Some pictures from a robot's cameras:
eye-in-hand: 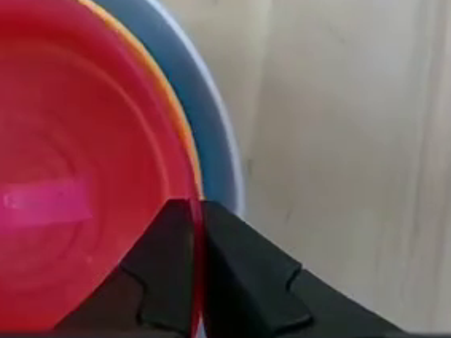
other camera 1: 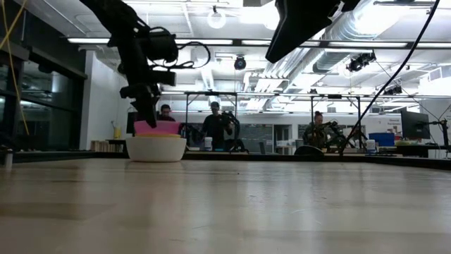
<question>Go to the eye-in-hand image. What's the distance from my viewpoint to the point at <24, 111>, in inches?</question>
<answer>4.7 in</answer>
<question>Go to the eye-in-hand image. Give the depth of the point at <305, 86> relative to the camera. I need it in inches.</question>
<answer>6.3 in</answer>
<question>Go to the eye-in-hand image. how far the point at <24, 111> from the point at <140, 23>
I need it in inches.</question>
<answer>1.4 in</answer>
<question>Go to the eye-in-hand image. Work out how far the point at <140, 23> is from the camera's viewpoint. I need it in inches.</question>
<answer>4.9 in</answer>
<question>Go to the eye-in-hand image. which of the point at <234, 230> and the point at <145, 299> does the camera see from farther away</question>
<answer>The point at <234, 230></answer>
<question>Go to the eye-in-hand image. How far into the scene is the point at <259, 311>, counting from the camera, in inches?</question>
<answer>2.6 in</answer>
